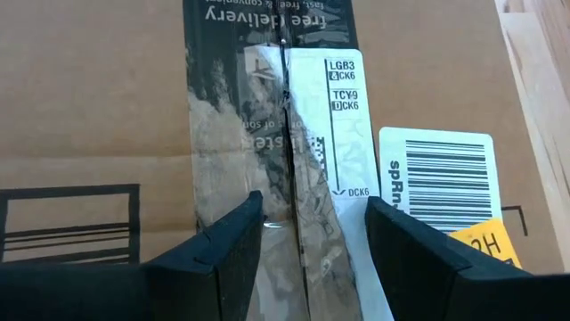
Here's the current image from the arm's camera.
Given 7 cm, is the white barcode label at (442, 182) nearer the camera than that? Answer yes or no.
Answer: No
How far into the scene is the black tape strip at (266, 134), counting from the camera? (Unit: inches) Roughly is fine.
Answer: 4
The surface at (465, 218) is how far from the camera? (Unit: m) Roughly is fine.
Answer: 0.11
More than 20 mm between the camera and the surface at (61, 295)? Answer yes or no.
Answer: Yes
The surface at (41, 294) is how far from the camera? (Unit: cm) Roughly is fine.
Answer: 4
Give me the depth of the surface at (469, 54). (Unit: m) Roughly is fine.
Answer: 0.13
